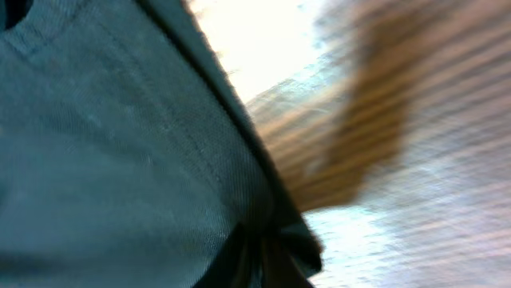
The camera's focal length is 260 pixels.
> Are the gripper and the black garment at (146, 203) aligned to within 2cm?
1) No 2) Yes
1
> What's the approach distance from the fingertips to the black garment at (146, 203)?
2.0cm
